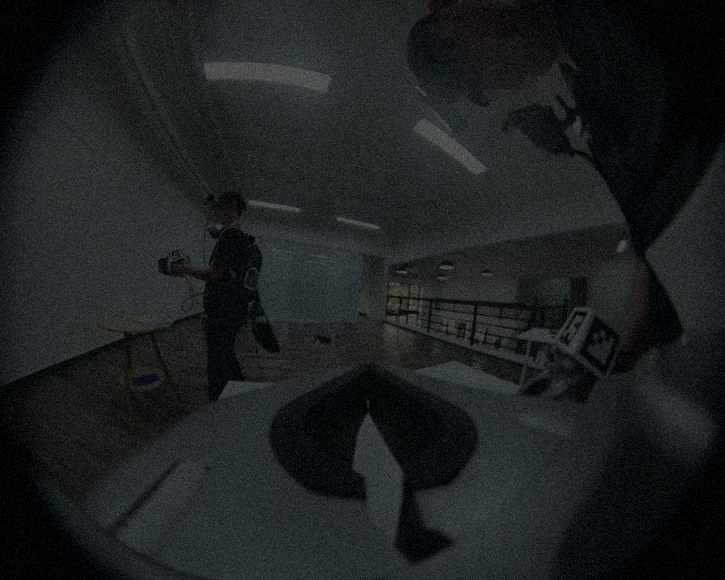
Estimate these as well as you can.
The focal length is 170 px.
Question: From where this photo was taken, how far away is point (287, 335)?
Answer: Roughly 3.09 metres

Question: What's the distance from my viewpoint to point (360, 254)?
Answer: Roughly 5.17 metres

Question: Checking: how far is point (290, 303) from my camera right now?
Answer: Roughly 4.31 metres

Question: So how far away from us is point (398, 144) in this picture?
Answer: Roughly 2.39 metres

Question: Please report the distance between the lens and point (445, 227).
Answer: Roughly 3.63 metres

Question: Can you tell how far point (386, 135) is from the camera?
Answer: Roughly 2.22 metres

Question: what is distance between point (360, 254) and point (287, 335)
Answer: Roughly 3.16 metres

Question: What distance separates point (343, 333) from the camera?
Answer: Roughly 3.69 metres

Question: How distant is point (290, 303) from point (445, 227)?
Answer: Roughly 4.28 metres

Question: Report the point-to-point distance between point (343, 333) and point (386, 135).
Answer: Roughly 3.85 metres

